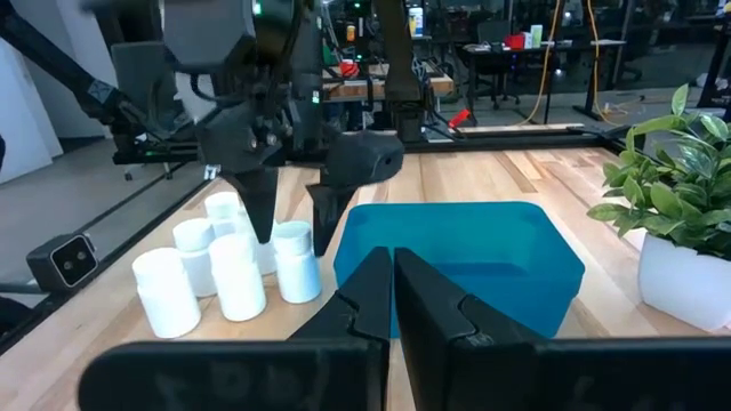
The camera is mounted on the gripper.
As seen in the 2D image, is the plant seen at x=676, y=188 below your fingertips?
No.
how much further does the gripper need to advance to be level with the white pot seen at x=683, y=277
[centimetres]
Around 15.1 cm to go.
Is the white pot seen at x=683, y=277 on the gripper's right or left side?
It's right for the white pot seen at x=683, y=277.
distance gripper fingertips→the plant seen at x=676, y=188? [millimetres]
Approximately 284 mm.
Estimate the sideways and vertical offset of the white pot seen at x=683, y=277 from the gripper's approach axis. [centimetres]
The gripper should go 23.6 cm right and 9.8 cm down.
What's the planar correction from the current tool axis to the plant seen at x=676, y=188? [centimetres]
The sideways and vertical offset from the gripper's axis to the plant seen at x=676, y=188 is 22.6 cm right and 3.2 cm down.
